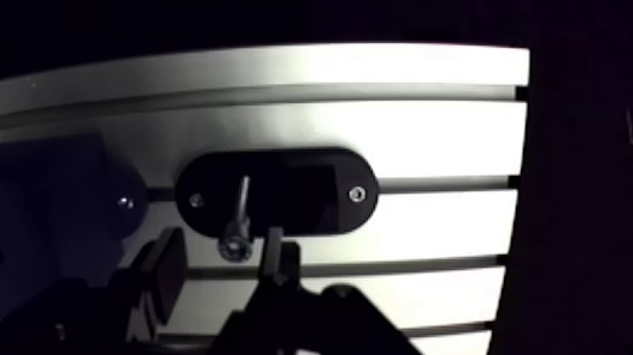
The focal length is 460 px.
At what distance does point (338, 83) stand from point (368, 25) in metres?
0.985

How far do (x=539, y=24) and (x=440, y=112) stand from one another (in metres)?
1.148

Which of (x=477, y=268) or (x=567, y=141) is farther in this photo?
(x=567, y=141)

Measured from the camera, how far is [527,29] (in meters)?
1.142

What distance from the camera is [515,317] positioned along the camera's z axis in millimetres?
1434

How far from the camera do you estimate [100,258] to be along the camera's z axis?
0.216 m

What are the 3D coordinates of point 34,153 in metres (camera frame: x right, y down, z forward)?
(-0.140, -0.013, 0.196)

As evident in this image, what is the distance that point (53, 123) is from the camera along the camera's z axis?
0.223 meters

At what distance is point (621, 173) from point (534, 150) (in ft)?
1.234

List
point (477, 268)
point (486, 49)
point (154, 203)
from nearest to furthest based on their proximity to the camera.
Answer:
point (486, 49)
point (154, 203)
point (477, 268)

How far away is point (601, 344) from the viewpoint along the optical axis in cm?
150.1

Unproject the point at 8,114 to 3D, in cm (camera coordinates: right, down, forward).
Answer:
(-18.0, -4.0, 22.4)

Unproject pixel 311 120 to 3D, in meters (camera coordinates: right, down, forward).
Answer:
(-0.003, -0.028, 0.226)

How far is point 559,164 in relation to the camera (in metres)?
1.265

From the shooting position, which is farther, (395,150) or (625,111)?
(625,111)

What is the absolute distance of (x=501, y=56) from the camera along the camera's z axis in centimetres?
21.7

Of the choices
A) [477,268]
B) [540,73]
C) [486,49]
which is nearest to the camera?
[486,49]

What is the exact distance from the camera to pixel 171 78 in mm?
217

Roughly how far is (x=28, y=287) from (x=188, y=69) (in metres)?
0.131

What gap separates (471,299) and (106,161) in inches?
8.98

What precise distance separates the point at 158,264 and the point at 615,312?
186.0 centimetres

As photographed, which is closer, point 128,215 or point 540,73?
point 128,215

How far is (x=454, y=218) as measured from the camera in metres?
0.246
